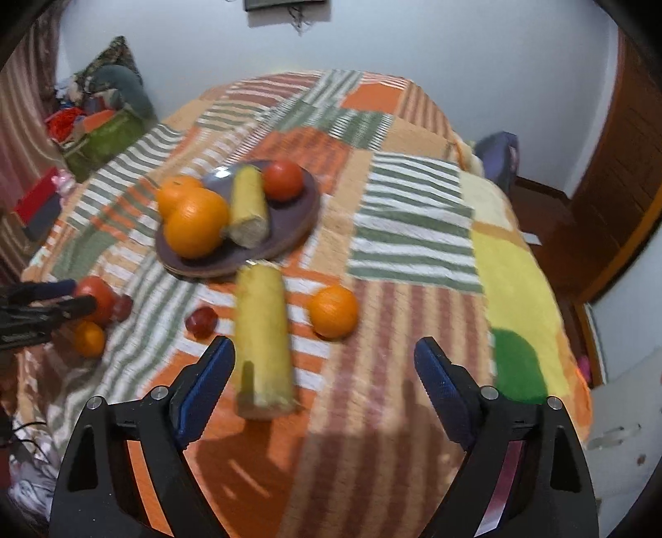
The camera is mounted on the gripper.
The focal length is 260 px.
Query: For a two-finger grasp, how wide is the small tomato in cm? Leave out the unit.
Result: 4.2
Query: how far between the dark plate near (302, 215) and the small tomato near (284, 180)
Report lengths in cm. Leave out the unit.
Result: 4.6
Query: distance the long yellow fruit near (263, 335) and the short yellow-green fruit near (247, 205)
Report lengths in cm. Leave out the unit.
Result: 12.7
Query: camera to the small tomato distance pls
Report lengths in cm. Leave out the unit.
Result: 24.6
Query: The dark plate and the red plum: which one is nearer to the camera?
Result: red plum
